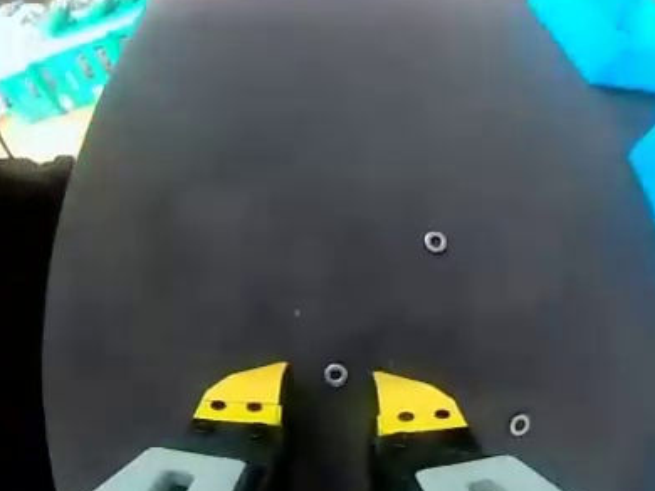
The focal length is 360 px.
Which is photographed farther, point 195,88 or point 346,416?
point 195,88

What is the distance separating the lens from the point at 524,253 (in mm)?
149

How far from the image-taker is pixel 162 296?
14.5 centimetres

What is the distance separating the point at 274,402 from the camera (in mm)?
87

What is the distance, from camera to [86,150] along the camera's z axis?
0.573 feet

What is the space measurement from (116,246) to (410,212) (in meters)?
0.142

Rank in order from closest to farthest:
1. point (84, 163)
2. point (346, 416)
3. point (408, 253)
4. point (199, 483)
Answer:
point (199, 483), point (346, 416), point (408, 253), point (84, 163)

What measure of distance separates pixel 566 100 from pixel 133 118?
0.279 metres

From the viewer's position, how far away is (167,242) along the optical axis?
154mm

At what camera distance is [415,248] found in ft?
0.496

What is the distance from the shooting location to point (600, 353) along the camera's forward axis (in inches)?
5.09

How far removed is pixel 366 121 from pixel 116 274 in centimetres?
14.7

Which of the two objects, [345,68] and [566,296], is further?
[345,68]

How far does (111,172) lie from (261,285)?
0.109 metres

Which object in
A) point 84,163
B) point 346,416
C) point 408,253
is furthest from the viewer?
point 84,163

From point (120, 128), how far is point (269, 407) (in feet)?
0.595

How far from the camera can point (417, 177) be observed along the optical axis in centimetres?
16.4

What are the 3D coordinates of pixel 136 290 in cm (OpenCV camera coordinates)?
(-8.7, 2.2, 14.6)

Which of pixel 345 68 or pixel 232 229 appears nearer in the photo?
pixel 232 229

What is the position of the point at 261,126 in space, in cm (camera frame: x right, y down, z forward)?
(-3.5, -6.1, 17.5)

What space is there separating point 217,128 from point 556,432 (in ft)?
0.739

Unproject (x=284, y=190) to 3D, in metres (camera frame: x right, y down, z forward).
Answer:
(-0.020, -0.025, 0.162)

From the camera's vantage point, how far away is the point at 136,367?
134mm
